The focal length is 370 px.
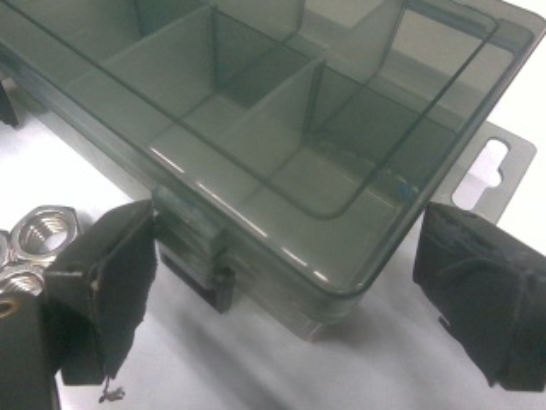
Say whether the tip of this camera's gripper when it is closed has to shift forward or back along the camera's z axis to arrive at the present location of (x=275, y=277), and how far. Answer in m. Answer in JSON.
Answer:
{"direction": "back", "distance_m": 0.027}

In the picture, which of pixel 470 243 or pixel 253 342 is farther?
pixel 253 342

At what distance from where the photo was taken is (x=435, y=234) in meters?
0.085

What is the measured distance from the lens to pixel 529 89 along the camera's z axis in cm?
18.5

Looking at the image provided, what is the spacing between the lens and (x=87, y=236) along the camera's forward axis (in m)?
0.069

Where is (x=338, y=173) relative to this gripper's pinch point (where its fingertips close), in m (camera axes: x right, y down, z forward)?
(0.024, -0.019, 0.034)

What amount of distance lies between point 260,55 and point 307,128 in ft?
0.107

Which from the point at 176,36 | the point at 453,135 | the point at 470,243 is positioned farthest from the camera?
the point at 176,36

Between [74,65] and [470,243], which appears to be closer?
[470,243]

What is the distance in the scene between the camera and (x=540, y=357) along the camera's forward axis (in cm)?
6.7

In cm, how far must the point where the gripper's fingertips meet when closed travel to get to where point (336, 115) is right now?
4.7

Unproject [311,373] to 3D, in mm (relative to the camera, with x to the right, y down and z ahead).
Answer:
(11, 49, 109)

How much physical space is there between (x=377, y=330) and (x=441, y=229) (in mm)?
48

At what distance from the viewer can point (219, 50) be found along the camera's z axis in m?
0.148

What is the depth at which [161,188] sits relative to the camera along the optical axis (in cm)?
9.2

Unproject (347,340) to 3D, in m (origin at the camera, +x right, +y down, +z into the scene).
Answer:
(0.022, 0.041, 0.115)

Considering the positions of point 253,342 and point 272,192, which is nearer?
point 272,192

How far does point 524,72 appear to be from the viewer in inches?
7.58

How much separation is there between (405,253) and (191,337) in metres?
0.077

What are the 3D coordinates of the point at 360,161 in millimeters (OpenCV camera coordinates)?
(33, -16, 141)

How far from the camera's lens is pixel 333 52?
4.91 inches

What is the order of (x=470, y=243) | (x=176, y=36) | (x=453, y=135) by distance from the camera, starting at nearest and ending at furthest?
(x=470, y=243) < (x=453, y=135) < (x=176, y=36)

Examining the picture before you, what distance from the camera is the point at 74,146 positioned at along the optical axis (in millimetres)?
138

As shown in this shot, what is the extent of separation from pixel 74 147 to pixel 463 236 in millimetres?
135

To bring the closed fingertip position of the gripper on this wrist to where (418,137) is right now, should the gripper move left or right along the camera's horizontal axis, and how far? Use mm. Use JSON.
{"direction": "right", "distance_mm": 38}

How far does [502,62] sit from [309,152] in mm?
71

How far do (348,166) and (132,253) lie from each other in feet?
0.315
